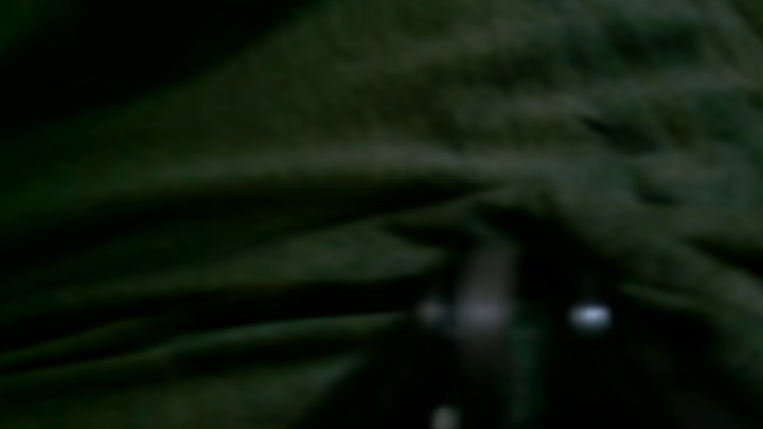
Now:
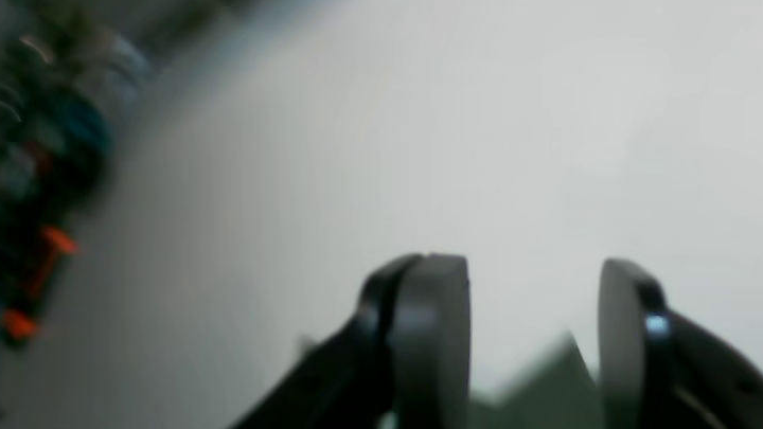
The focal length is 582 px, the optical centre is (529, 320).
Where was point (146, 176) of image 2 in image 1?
out of view
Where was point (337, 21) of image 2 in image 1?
out of view
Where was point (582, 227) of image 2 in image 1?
out of view
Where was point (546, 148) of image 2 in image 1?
out of view
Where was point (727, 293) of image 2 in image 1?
out of view
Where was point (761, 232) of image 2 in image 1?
out of view
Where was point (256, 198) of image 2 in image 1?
out of view
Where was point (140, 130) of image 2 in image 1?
out of view
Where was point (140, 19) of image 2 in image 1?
out of view
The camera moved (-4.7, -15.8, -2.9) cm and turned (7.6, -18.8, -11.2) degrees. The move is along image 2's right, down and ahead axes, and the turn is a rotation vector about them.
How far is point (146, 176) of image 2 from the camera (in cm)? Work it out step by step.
In image 1: out of view, so can't triangulate
Depth by eye ≈ 58.4 cm
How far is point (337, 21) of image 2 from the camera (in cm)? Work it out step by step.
In image 1: out of view, so can't triangulate
Depth by eye ≈ 43.8 cm
